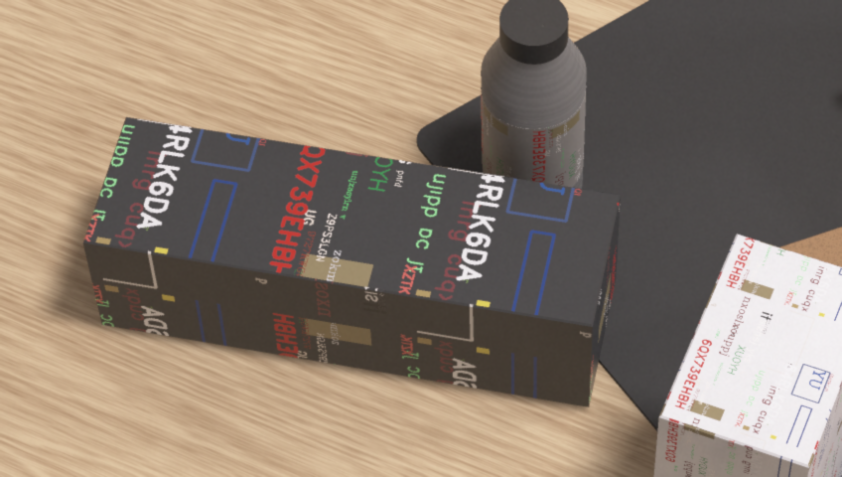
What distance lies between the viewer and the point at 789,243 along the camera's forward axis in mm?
1210

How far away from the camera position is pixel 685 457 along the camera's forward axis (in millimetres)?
1048

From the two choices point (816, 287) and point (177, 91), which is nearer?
point (816, 287)

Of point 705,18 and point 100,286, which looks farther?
point 705,18

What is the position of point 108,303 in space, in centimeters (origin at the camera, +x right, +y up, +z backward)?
(-14.0, -2.9, -122.7)

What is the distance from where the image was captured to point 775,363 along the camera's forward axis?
3.422 feet

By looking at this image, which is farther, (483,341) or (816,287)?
(483,341)

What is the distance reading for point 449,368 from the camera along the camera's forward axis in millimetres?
1210

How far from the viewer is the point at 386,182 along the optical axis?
1201 mm

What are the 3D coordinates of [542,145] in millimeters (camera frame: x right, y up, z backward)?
(54, 41, -1221)

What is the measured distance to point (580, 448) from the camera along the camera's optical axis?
47.41 inches

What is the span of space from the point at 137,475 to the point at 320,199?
0.146 meters

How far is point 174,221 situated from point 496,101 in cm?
15.1

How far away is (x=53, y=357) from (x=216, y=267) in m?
0.105

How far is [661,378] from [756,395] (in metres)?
0.186

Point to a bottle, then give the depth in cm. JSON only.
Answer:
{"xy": [533, 96], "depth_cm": 119.7}

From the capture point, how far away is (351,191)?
119.9cm

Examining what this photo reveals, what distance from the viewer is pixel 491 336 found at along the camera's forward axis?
1180 millimetres
